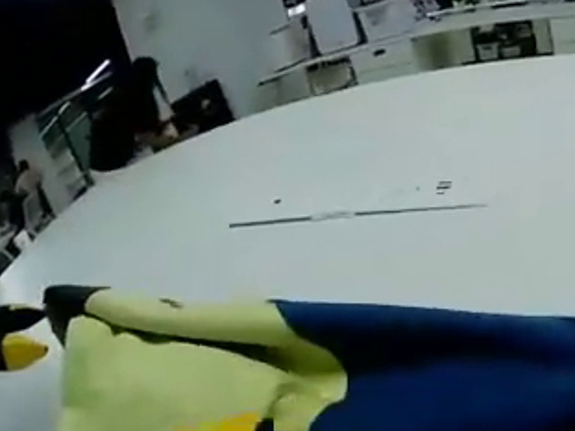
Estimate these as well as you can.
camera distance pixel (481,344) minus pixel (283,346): -2.3 inches
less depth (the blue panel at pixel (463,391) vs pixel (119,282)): The blue panel at pixel (463,391)
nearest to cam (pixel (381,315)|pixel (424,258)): Pixel (381,315)
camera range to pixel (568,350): 4.8 inches
